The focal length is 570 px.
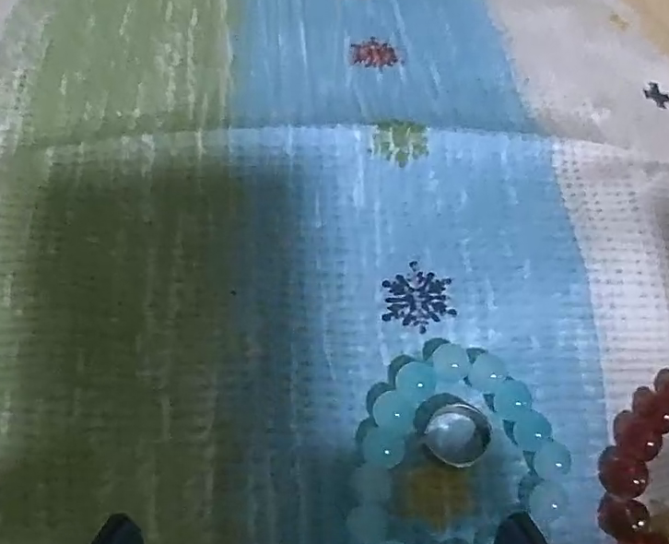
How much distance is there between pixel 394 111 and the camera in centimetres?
20.7

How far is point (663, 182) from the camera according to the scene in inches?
8.14

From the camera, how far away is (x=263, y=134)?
0.636 feet

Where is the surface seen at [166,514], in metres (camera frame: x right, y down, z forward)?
(-0.043, 0.061, 0.131)

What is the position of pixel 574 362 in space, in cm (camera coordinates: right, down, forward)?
(7.6, 2.6, 16.6)

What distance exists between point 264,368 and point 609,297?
0.384 ft

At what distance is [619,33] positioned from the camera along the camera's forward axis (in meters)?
0.261

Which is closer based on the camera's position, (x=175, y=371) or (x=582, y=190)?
(x=175, y=371)

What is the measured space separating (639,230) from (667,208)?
0.076 ft

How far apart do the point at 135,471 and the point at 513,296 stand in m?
0.124

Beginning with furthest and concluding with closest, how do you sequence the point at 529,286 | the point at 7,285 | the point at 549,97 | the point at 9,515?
1. the point at 549,97
2. the point at 529,286
3. the point at 7,285
4. the point at 9,515

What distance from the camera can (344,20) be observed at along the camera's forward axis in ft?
0.761

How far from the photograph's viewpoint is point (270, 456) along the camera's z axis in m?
0.143

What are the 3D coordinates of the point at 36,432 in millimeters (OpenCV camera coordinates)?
(-82, 41, 135)

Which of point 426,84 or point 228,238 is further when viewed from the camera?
point 426,84

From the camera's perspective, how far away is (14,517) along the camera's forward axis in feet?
0.403

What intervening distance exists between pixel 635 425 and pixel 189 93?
0.193 metres

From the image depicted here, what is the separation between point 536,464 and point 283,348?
81 mm

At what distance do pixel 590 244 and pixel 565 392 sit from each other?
5.7 cm

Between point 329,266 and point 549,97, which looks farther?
point 549,97

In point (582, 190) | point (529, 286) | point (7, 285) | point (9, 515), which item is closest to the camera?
point (9, 515)

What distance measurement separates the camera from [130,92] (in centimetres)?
19.9

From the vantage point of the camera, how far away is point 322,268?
0.564 feet
